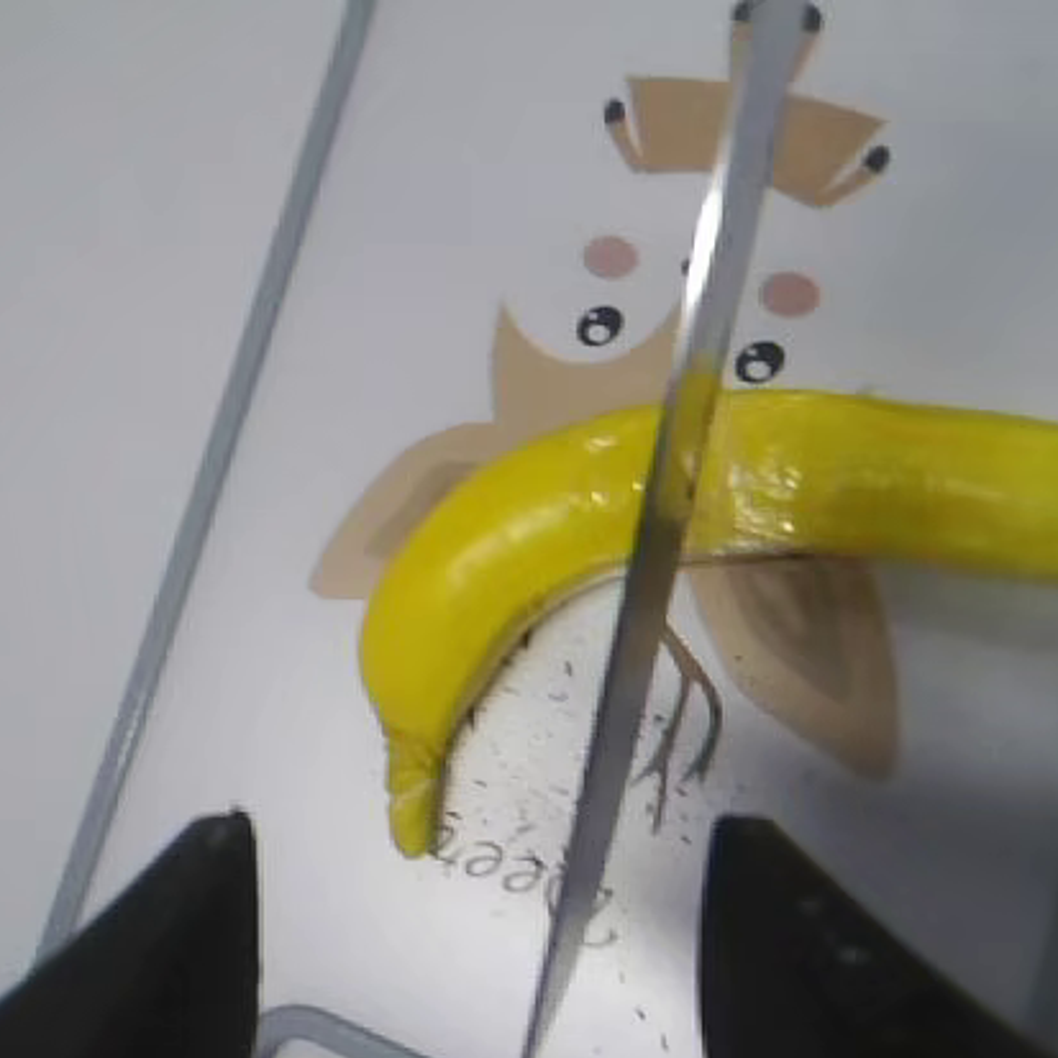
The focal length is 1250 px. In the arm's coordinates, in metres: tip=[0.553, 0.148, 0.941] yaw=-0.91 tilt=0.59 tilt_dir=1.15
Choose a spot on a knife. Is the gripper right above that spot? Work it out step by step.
Knife: at (728, 224)
Spot straight below the gripper: (691, 839)
Gap right in the image ≈ 0.011 m
Gap up in the image ≈ 0.138 m
Image right, in the arm's axes = (cos(yaw), sin(yaw)) = (cos(-0.91), sin(-0.91)) = (0.614, -0.790)
Image up, in the arm's axes = (-sin(yaw), cos(yaw)) = (0.790, 0.614)
Move = gap right · image right + gap up · image up = 0.011 · (0.614, -0.790) + 0.138 · (0.790, 0.614) = (0.116, 0.076) m
New position = tip + move = (0.553, 0.148) + (0.116, 0.076) = (0.669, 0.224) m
Length of the move = √(0.116² + 0.076²) = 0.139 m
Lined up (within 0.02 m)? 0.139 ≥ 0.02, so no
